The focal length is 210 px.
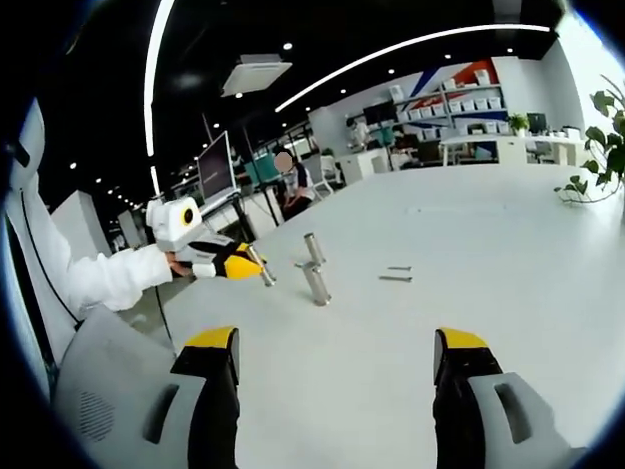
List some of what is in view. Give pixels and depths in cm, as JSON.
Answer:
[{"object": "pins", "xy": [315, 281], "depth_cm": 28.4}]

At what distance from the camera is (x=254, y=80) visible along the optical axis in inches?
103.87

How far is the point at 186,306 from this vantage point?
0.430m

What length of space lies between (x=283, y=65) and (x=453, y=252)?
3297 millimetres

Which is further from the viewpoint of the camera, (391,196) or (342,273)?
(391,196)

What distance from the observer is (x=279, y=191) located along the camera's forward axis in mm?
2566

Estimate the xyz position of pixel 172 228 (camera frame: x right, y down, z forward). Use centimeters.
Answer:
(-19.6, -0.9, 25.0)

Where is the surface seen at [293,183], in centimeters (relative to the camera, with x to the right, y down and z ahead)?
(-22.7, -60.0, 245.4)

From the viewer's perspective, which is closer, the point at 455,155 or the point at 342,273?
the point at 342,273

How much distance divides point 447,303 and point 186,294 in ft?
1.940

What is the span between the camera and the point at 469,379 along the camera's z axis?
67mm

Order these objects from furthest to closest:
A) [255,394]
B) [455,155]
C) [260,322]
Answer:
[455,155], [260,322], [255,394]

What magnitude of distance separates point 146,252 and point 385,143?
4.125 meters

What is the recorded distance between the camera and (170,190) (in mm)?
4160

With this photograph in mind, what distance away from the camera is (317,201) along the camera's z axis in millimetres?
2582

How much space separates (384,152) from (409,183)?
3322 mm

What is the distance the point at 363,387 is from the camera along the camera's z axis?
0.521 feet

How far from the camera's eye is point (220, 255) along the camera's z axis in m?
0.276
